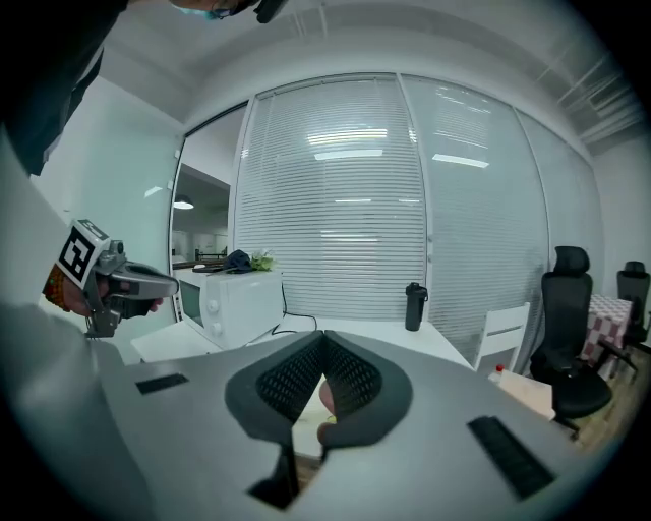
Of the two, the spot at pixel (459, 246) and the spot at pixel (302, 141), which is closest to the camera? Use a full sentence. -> Of the spot at pixel (459, 246) and the spot at pixel (302, 141), the lower depth value goes to the spot at pixel (459, 246).
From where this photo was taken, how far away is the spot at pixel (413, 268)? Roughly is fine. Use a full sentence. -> Along the camera's viewing axis, the spot at pixel (413, 268) is 69 cm out.
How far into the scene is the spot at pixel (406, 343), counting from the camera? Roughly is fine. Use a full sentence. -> Measured from the camera, the spot at pixel (406, 343) is 51 cm away.
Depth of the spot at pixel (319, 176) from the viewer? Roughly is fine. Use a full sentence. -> The estimated depth of the spot at pixel (319, 176) from the camera is 77 cm.
